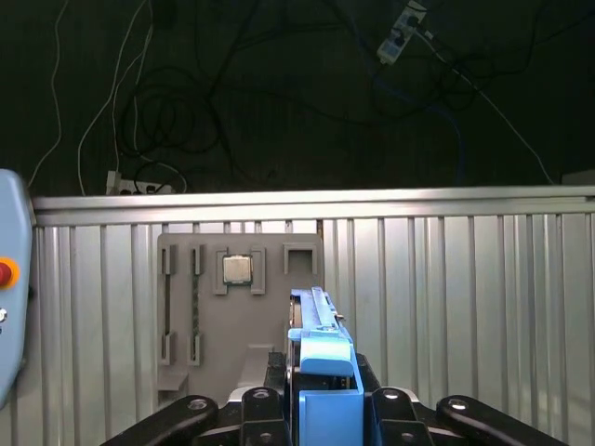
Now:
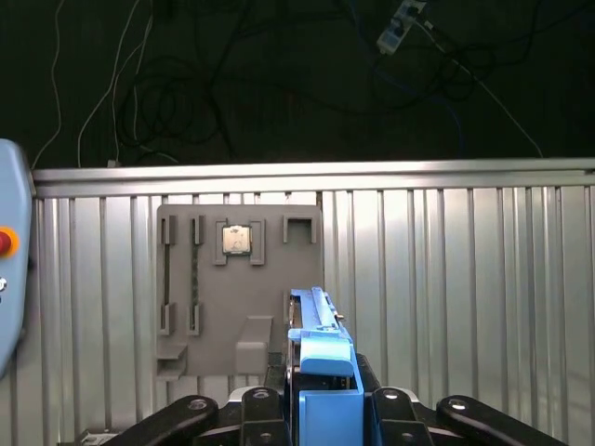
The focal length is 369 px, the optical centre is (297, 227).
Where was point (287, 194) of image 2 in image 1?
[288, 223]
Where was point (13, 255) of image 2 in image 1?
[13, 286]
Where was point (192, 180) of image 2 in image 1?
[193, 208]
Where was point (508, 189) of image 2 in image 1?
[508, 216]
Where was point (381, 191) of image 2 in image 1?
[382, 219]
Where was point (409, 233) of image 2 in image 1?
[410, 261]
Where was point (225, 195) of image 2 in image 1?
[226, 224]
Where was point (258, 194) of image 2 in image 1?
[259, 223]
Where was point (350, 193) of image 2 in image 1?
[351, 221]
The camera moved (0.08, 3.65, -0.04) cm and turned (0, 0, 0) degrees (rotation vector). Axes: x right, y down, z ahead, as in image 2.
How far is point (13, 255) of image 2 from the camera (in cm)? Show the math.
Match in image 1: (13, 286)
Lens distortion: small
With the camera's turn undone = (13, 286) rotated by (0, 0, 0) degrees = (13, 286)
Shift in y = 286 - 255 = 31 px
Pixels from centre = 286 - 227 = 59 px
Depth = (focal length * move down - pixels from centre * move ahead) / shift = (369 * 3.65 - 59 * (-0.04)) / 31 = (1346.85 - (-2.36)) / 31 = 1349.21 / 31 = 43.5 cm
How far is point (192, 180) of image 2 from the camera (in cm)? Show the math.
Match in image 1: (193, 208)
Lens distortion: small
With the camera's turn undone = (193, 208) rotated by (0, 0, 0) degrees = (193, 208)
Shift in y = 208 - 180 = 28 px
Pixels from centre = 208 - 227 = -19 px
Depth = (focal length * move down - pixels from centre * move ahead) / shift = (369 * 3.65 - (-19) * (-0.04)) / 28 = (1346.85 - 0.76) / 28 = 1346.09 / 28 = 48.1 cm
